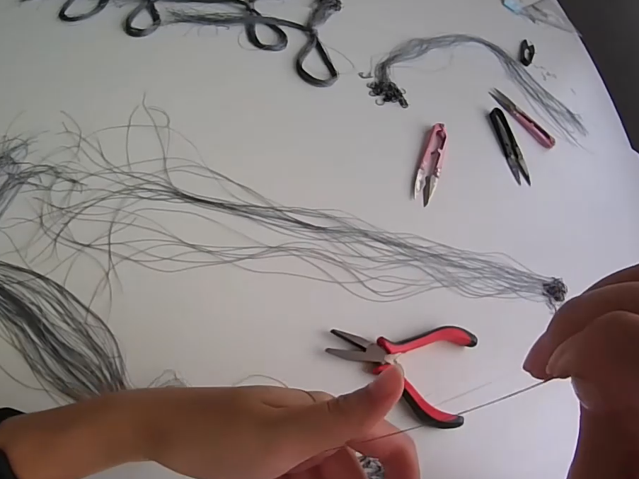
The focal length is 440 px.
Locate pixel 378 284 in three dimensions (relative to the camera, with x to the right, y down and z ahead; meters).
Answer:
(0.046, 0.035, 0.340)

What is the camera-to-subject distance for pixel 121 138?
33.3 cm

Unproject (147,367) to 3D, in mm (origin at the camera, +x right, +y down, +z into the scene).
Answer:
(-111, 85, 261)

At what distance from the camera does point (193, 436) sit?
0.140m

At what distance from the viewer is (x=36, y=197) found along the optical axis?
288 mm

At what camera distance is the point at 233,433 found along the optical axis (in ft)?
0.461

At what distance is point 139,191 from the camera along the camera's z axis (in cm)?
31.6

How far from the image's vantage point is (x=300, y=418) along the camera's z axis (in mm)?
146

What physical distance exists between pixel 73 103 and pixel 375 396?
35.7cm

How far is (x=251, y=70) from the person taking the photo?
402 mm

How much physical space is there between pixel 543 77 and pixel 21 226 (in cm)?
71.2

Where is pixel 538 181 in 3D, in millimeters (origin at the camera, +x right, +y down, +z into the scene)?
(252, -65, 449)

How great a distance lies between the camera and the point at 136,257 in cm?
29.2

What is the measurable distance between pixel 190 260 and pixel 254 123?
140 mm

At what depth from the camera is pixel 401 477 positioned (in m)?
0.162
